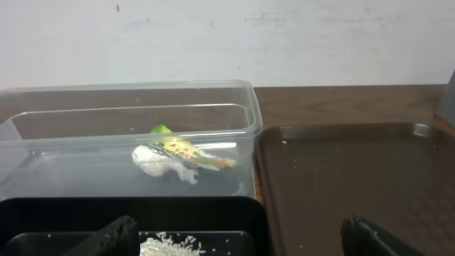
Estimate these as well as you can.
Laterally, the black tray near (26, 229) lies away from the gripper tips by 9 inches to the left.
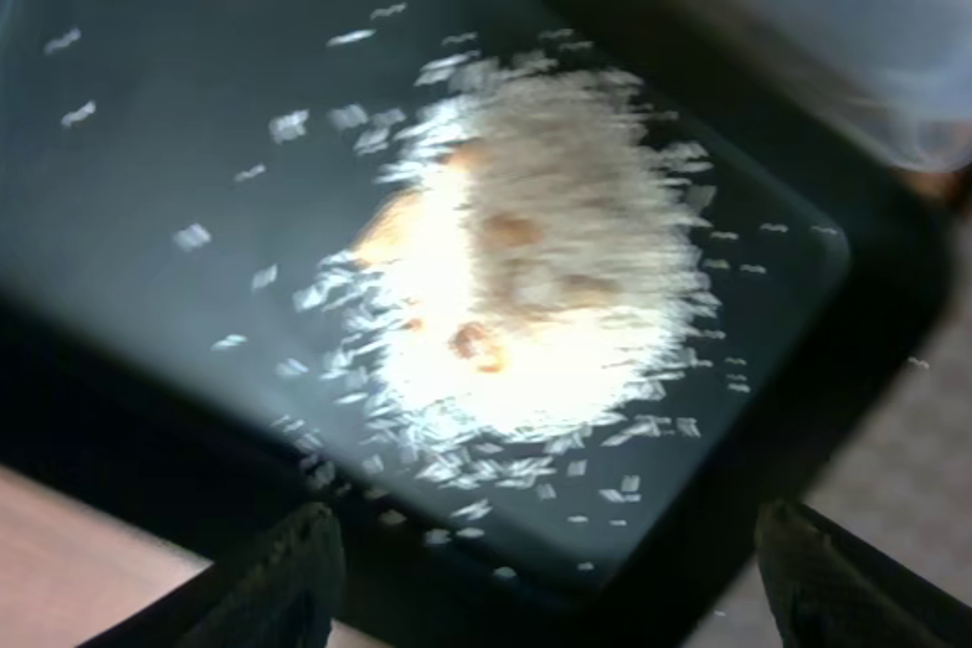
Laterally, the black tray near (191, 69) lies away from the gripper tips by 4 inches to the left.
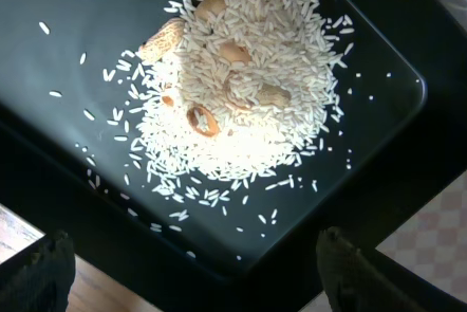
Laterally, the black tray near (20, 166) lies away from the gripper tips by 4 inches to the left.
